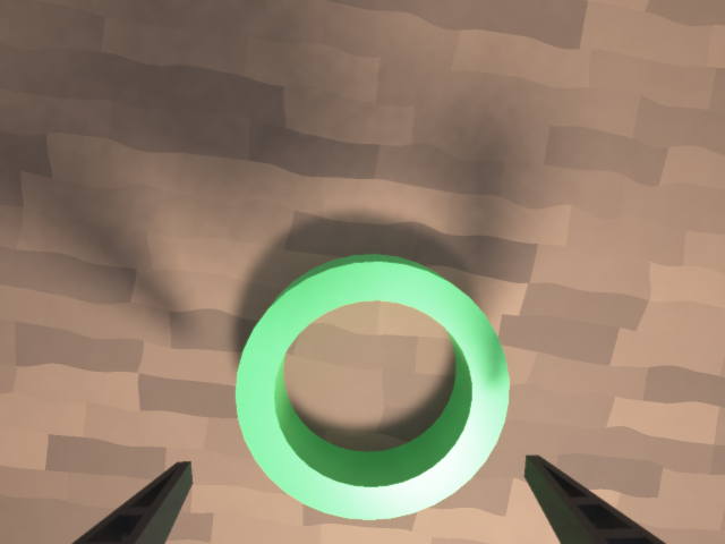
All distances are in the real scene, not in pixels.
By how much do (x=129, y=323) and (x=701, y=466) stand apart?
0.882 ft

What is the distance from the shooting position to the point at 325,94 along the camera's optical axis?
162mm

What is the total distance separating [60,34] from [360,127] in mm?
118

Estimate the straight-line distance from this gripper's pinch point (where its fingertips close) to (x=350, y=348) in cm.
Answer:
5.6

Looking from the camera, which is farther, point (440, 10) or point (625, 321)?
point (625, 321)

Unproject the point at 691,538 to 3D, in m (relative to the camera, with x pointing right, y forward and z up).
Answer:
(0.161, 0.202, -0.130)

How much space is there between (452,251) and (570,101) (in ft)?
0.249

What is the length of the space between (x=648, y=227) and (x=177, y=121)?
0.653 feet

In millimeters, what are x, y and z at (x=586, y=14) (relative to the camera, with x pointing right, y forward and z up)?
(88, 161, 101)

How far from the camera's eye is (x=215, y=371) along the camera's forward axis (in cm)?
17.8

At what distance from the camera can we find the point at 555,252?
0.176 metres

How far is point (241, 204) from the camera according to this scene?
16.8cm

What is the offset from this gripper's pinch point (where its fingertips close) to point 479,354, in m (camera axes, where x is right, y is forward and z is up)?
(0.045, 0.025, 0.032)

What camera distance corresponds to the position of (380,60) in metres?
0.161

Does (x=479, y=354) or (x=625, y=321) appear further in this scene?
(x=625, y=321)

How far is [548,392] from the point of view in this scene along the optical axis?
186mm

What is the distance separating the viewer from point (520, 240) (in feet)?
0.573

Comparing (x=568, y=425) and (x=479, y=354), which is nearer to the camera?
(x=479, y=354)

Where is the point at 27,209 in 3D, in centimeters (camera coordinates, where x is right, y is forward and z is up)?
(-13.4, 16.5, 2.5)

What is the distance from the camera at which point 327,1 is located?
0.157 meters

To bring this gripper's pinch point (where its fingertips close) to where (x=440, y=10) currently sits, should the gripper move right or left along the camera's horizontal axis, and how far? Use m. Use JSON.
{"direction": "right", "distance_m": 0.030}

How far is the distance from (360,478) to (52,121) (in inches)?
7.32

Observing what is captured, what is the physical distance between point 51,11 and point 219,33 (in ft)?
0.202

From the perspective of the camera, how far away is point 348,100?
0.535ft
